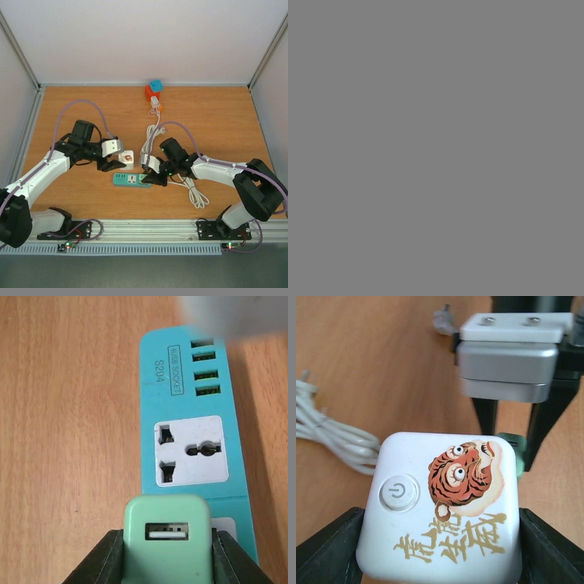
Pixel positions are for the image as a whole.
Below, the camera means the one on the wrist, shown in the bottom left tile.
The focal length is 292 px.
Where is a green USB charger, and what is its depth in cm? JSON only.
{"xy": [167, 519], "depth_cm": 8.3}
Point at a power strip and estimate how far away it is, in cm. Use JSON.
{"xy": [189, 402], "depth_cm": 15.0}
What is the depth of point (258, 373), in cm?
18.3
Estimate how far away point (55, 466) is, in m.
0.184
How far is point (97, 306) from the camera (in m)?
0.230
